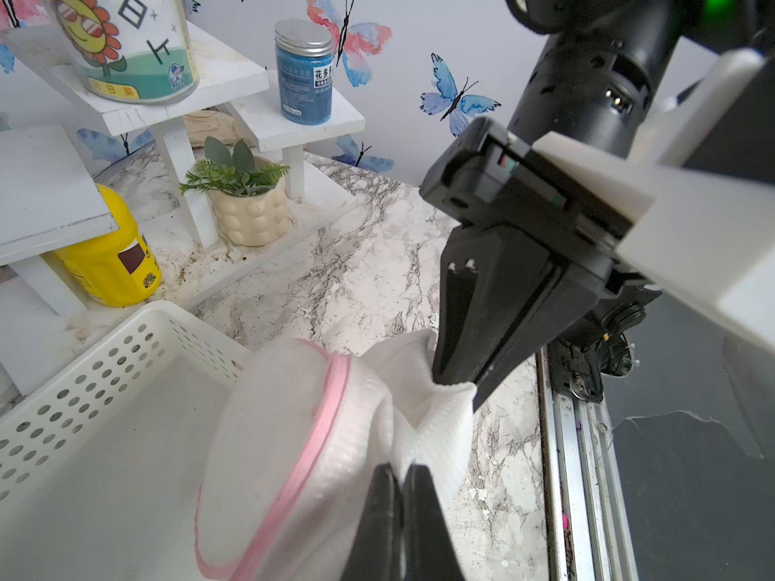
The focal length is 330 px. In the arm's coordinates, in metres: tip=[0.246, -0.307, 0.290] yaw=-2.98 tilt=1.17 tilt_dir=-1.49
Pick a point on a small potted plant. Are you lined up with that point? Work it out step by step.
Small potted plant: at (248, 211)
Where the gripper would land if lowered straight down: (344, 553)
Offset right in the image ≈ -0.161 m
Offset up in the image ≈ 0.329 m
Image right, in the arm's axes = (cos(yaw), sin(yaw)) = (cos(-2.98), sin(-2.98)) = (-0.987, -0.161)
Image up, in the arm's axes = (-sin(yaw), cos(yaw)) = (0.161, -0.987)
Move = offset right × image right + offset up × image up = -0.161 × (-0.987, -0.161) + 0.329 × (0.161, -0.987) = (0.212, -0.299) m
Target = tip + move = (0.246, -0.307) + (0.212, -0.299) = (0.458, -0.606) m
Length of the move = √(0.212² + (-0.299)²) = 0.367 m
Lined up (within 0.02 m)? 0.367 ≥ 0.02, so no
